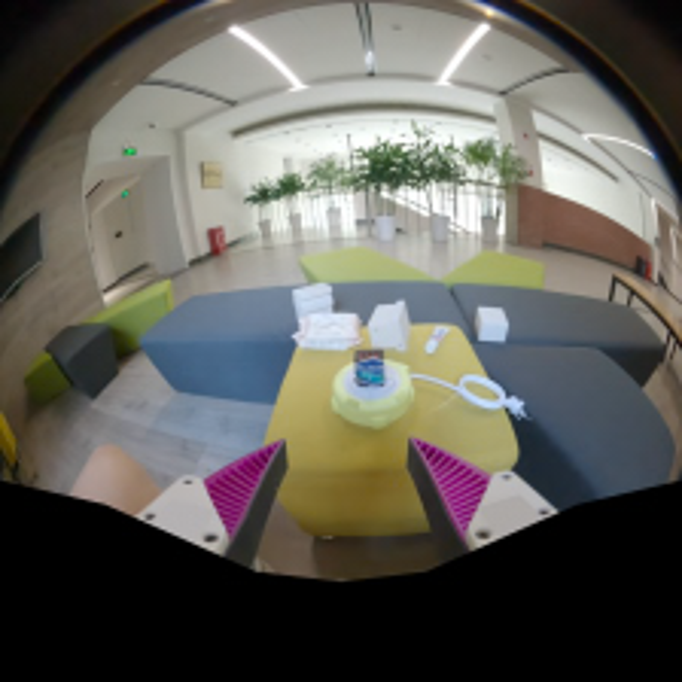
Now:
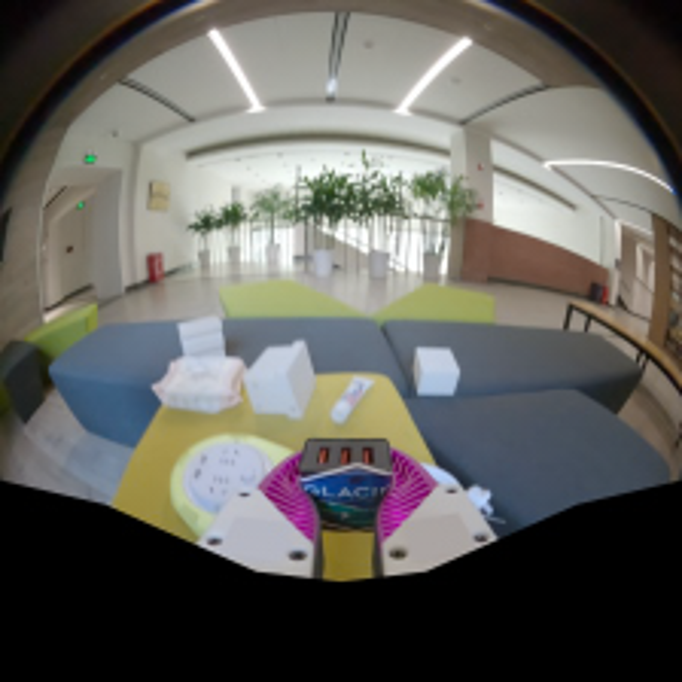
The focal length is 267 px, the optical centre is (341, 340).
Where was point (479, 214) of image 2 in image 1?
[530, 181]
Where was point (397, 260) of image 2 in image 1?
[457, 223]
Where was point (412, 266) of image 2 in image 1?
[472, 229]
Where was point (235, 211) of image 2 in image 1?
[292, 181]
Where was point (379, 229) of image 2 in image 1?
[437, 194]
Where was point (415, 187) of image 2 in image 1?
[467, 154]
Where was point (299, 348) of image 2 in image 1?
[402, 305]
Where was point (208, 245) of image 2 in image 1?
[268, 215]
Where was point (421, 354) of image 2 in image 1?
[481, 311]
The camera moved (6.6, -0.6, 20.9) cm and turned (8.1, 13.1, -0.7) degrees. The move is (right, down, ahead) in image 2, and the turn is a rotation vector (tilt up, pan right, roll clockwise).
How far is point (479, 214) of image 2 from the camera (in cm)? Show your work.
Match in image 1: (530, 181)
Lens distortion: too large to triangulate
Depth by eye ≈ 409.3 cm
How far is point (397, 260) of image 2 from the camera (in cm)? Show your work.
Match in image 1: (457, 223)
Lens distortion: too large to triangulate
Depth by eye ≈ 491.4 cm
